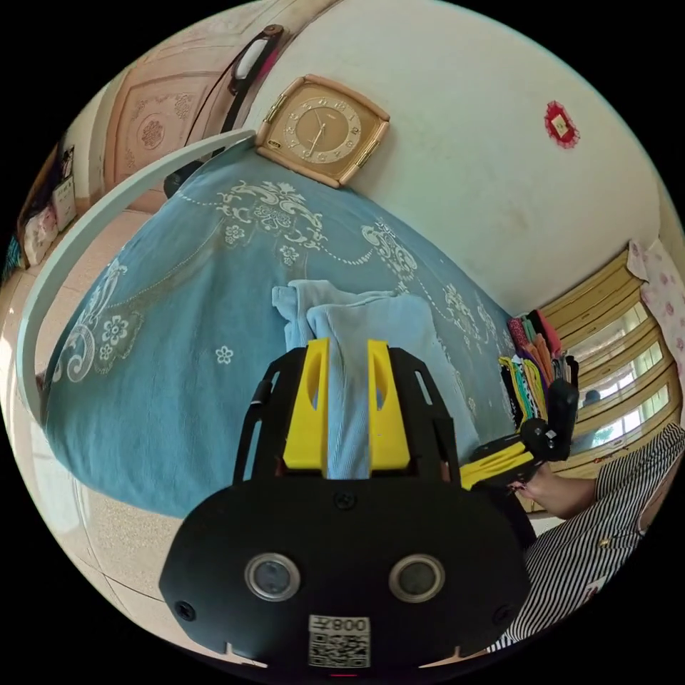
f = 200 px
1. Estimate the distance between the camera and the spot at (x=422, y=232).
Approximately 93.3cm.
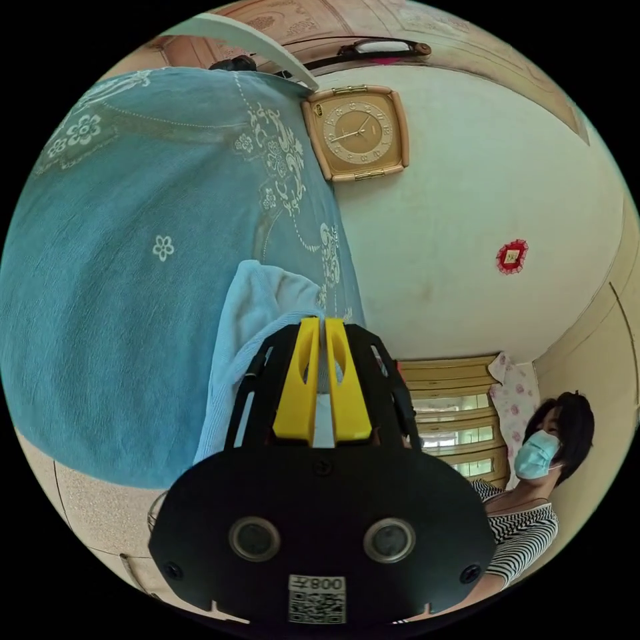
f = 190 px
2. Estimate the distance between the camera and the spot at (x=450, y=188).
Approximately 64.4cm.
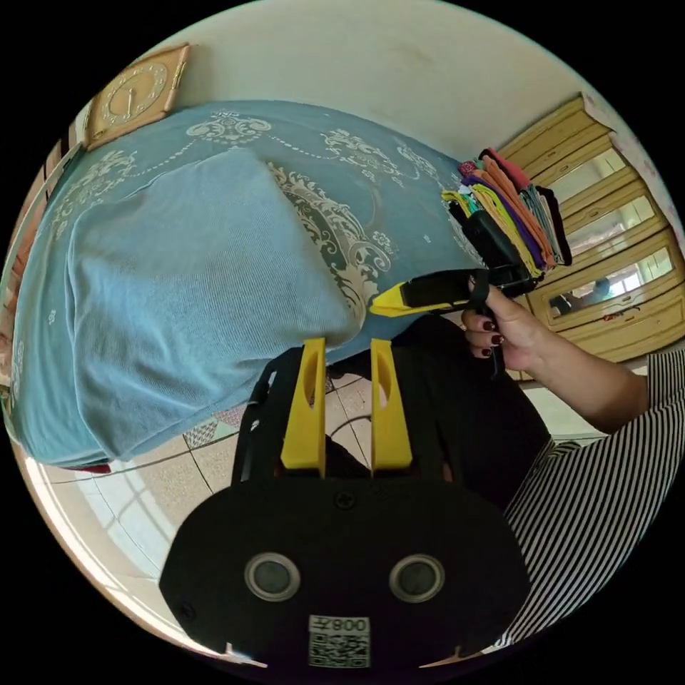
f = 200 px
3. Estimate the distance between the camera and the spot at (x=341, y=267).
Approximately 31.4cm.
